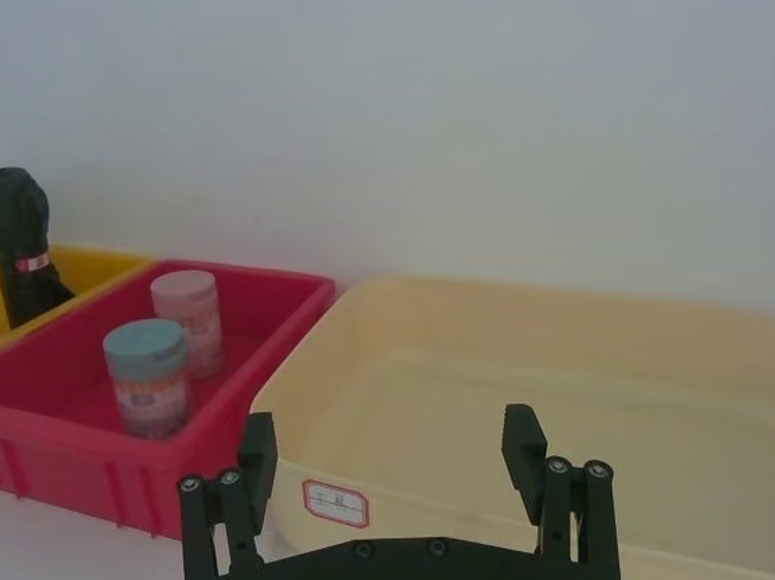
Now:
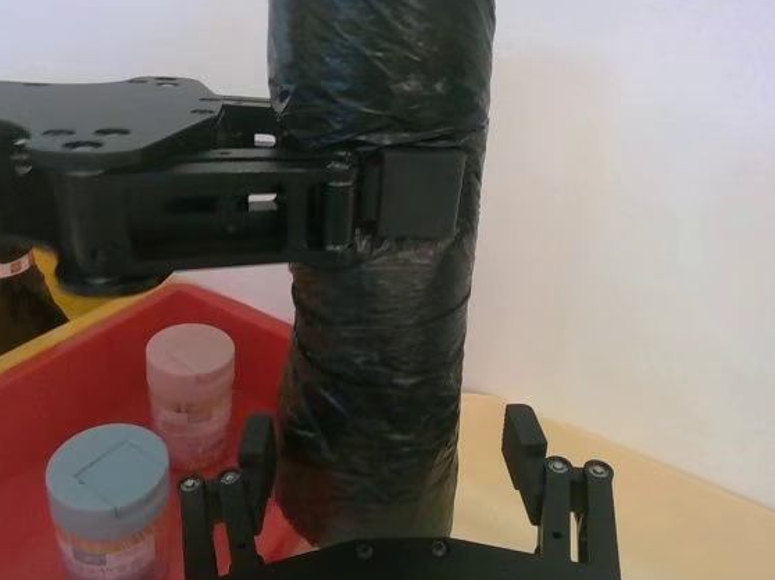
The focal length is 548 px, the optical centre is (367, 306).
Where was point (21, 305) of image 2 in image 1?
[44, 291]
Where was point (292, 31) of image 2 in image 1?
moved
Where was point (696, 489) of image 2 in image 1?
[557, 293]
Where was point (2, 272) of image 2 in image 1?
[30, 266]
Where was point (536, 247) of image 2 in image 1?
[404, 153]
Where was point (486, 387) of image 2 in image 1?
[403, 270]
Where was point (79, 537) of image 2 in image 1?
[134, 382]
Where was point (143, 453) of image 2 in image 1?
[165, 327]
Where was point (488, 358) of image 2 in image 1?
[397, 247]
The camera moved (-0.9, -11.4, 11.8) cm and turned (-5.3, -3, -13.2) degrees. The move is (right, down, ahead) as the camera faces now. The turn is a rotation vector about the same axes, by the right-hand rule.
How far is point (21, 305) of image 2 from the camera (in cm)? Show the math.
In image 1: (44, 291)
Lens distortion: small
With the camera's turn undone = (44, 291) rotated by (5.3, 3, 13.2) degrees = (95, 172)
Disparity in y = 172 - 305 = -133 px
Pixels from centre = 172 - 306 = -134 px
Depth = (focal length * move down - pixels from centre * move ahead) / disparity = (548 * (-11.4) - (-134) * 11.8) / (-133) = (-6247.2 - (-1581.2)) / (-133) = -4666 / (-133) = 35.1 cm
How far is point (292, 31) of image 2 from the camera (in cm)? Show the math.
In image 1: it moved, so can't triangulate
Depth by eye: about 10.4 cm
